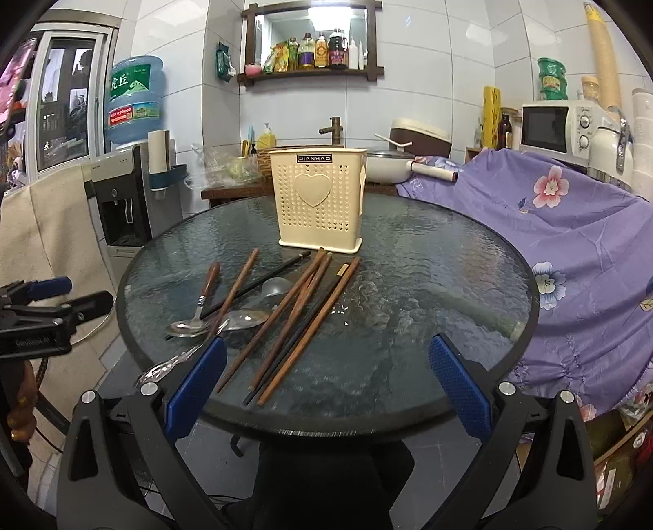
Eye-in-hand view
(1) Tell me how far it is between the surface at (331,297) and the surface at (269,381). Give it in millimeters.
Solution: Roughly 121 mm.
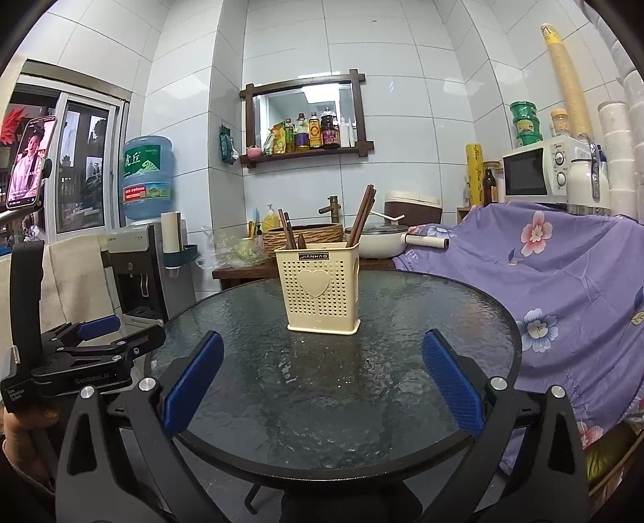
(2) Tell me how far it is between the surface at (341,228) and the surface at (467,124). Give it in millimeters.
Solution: Roughly 1094 mm.
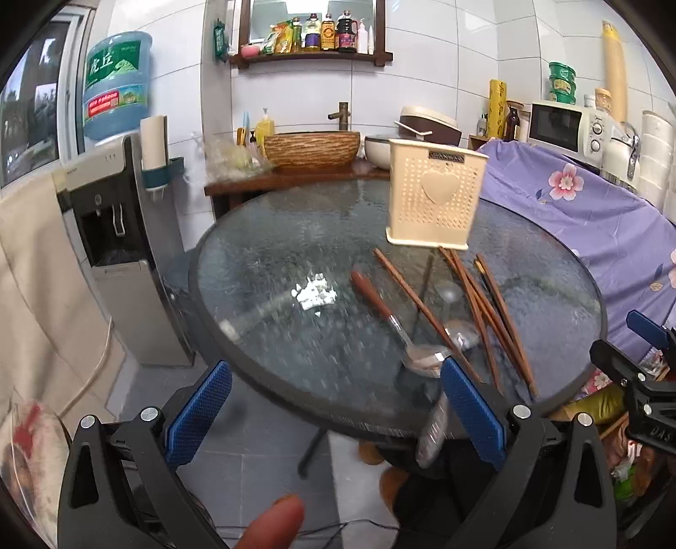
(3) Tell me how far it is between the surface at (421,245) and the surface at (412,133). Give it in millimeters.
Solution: Roughly 787 mm.
